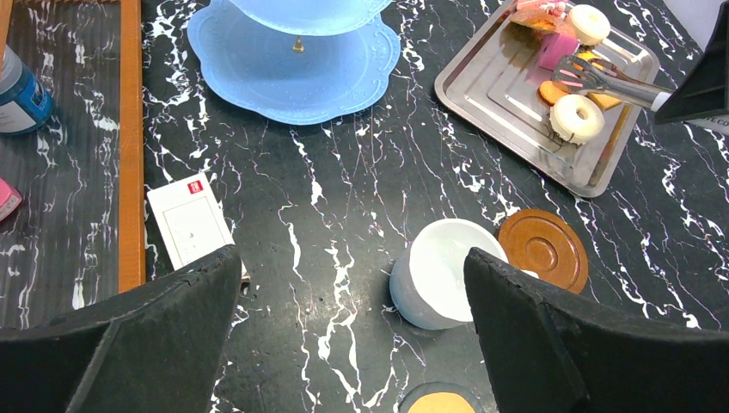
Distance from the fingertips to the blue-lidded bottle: thirty-eight centimetres.
